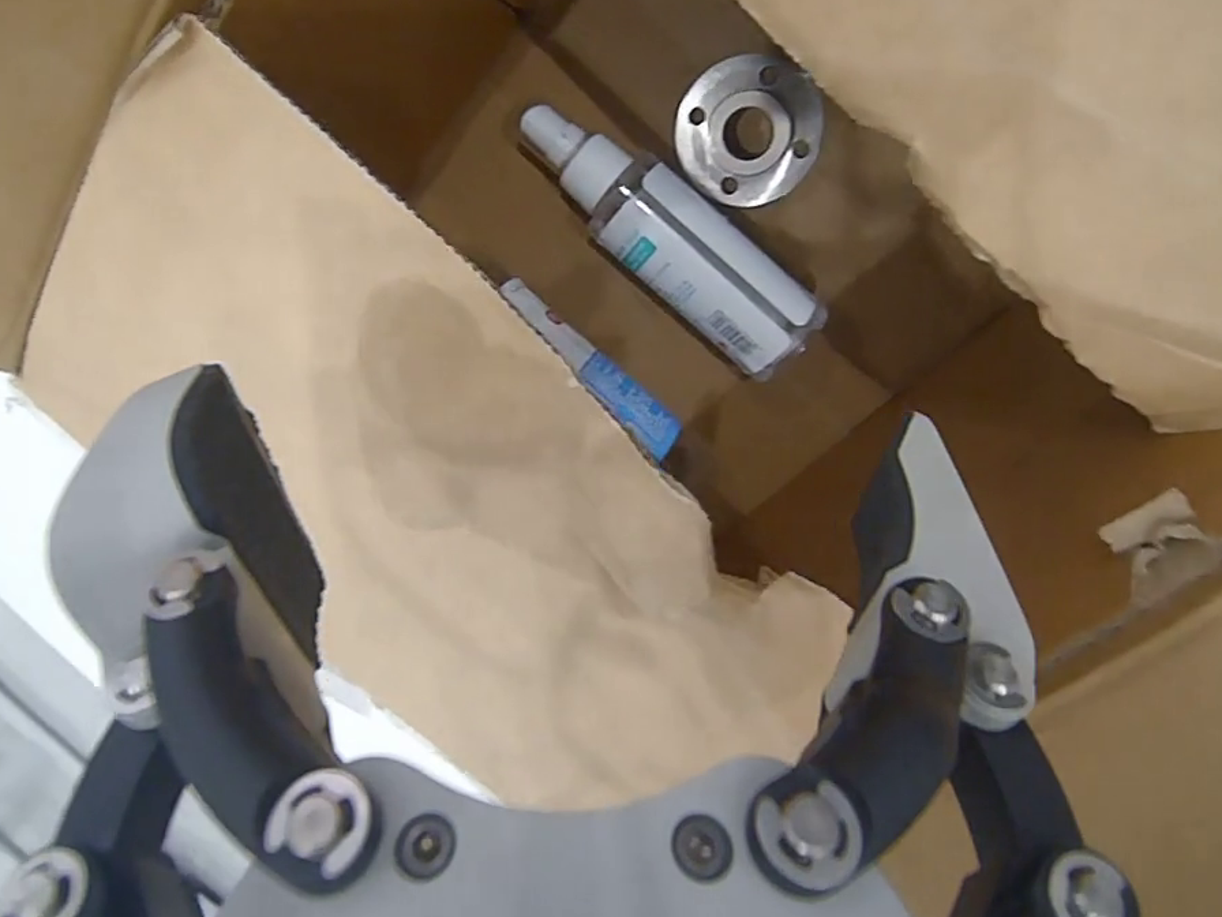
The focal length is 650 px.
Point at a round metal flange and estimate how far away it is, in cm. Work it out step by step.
Pixel: (750, 123)
Edges: (748, 55), (748, 206)
Size in pixels = 206 − 55 = 151 px
Real size ≈ 5.7 cm
Distance = focal length × real size / size in pixels = 650 × 5.7 / 151 = 24.5 cm
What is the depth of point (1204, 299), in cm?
12.7
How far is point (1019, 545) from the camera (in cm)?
16.8
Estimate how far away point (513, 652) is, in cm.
16.0
